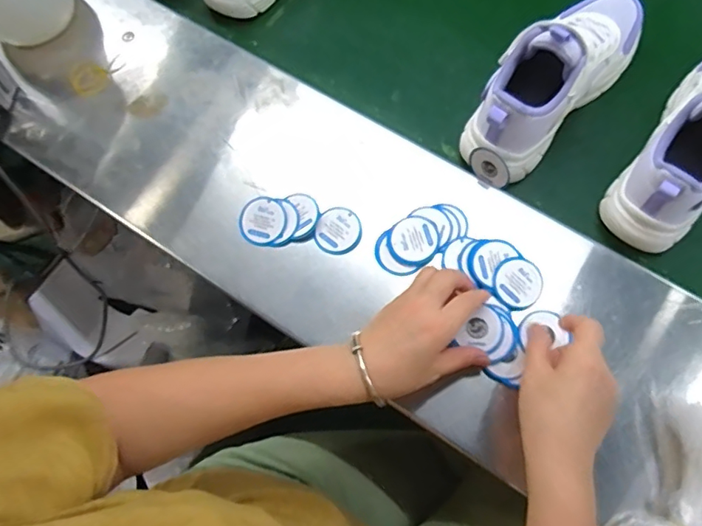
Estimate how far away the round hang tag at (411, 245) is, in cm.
50.7
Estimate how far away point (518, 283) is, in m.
0.486
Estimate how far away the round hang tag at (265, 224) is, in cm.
52.2
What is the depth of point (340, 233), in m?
0.515
